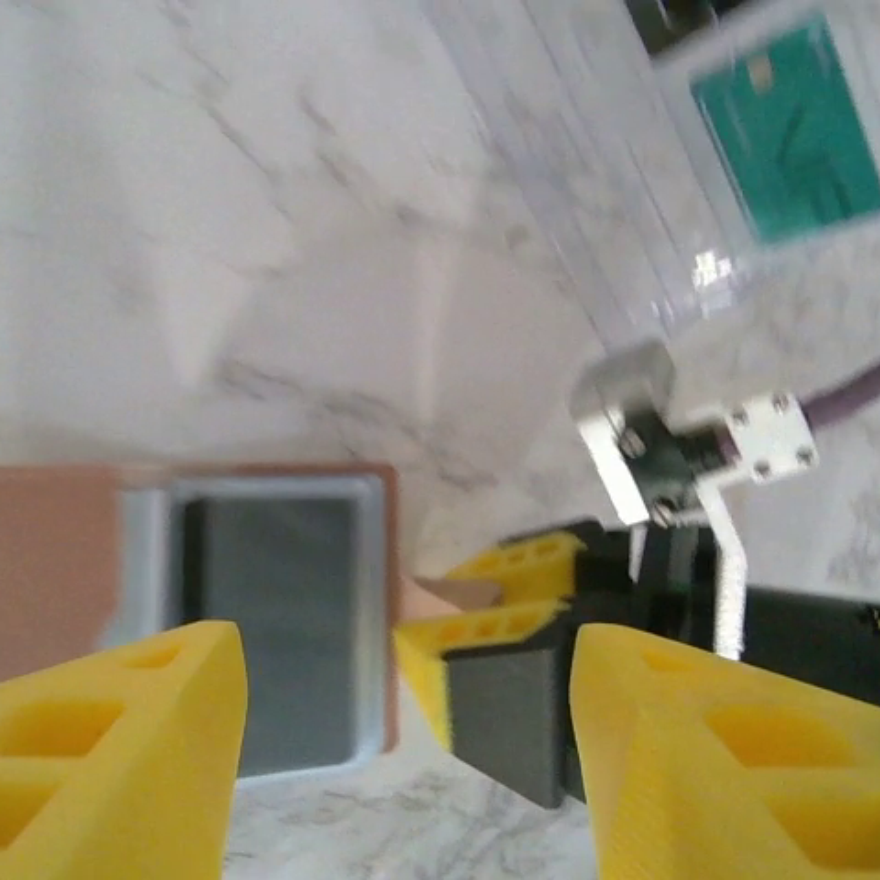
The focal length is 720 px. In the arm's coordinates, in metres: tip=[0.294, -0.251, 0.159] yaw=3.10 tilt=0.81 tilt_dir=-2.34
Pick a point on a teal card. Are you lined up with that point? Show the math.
Teal card: at (778, 109)
Where the gripper would land if lowered straight down: (139, 556)
Gap right in the image ≈ 0.235 m
Gap up in the image ≈ 0.180 m
Image right, in the arm's axes = (cos(yaw), sin(yaw)) = (cos(3.10), sin(3.10)) = (-0.999, 0.042)
Image up, in the arm's axes = (-sin(yaw), cos(yaw)) = (-0.042, -0.999)
Move = gap right * image right + gap up * image up = 0.235 * (-0.999, 0.042) + 0.180 * (-0.042, -0.999) = (-0.242, -0.170) m
Goal = tip + move = (0.294, -0.251) + (-0.242, -0.170) = (0.052, -0.421) m
Distance to move = sqrt((-0.242)^2 + (-0.170)^2) = 0.296 m
Lined up (within 0.02 m)? 0.296 >= 0.02, so no
